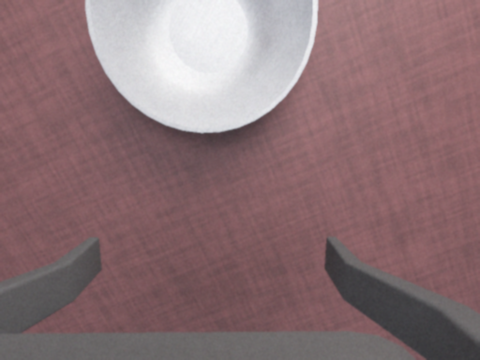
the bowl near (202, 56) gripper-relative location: Left by 1.8 centimetres / up by 11.8 centimetres / forward by 14.6 centimetres
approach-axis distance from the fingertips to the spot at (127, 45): 12.6 centimetres
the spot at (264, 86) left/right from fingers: Right by 3.6 centimetres
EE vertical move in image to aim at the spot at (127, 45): Up
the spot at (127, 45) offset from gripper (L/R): Left by 7.7 centimetres
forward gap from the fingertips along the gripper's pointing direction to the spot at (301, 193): 15.5 centimetres
